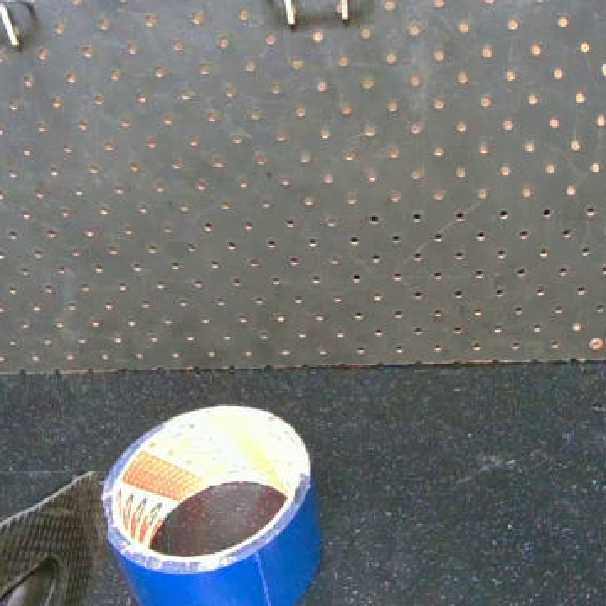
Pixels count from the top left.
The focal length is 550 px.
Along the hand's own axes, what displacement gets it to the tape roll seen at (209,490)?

left 8.1 cm, down 15.0 cm and forward 13.7 cm

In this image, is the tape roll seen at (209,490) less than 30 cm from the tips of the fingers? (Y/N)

Y

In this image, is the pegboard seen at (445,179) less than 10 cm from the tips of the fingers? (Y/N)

N

